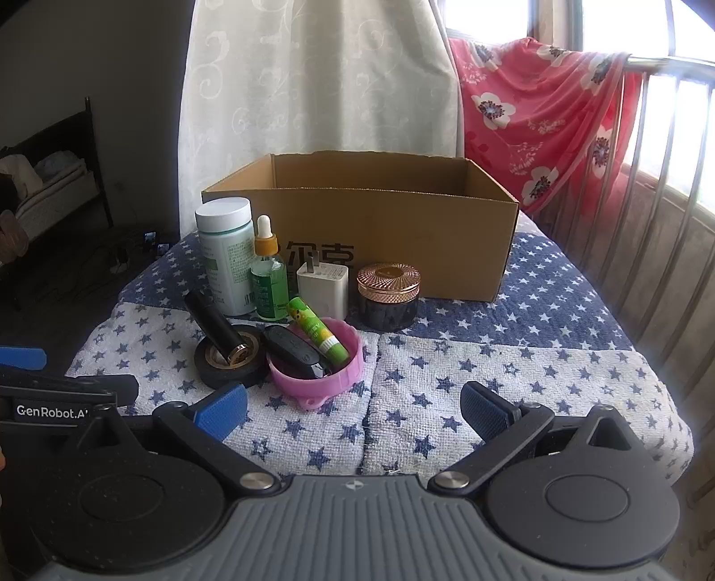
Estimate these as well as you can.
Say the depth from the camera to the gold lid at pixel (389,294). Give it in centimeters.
About 27.2 centimeters.
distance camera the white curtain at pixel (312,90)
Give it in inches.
About 34.4 inches.
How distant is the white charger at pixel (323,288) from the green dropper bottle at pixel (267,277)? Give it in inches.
About 1.9 inches.
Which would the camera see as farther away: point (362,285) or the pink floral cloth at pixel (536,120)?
The pink floral cloth at pixel (536,120).
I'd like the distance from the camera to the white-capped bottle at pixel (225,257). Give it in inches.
About 10.7 inches.
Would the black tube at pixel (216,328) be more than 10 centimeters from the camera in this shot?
Yes.
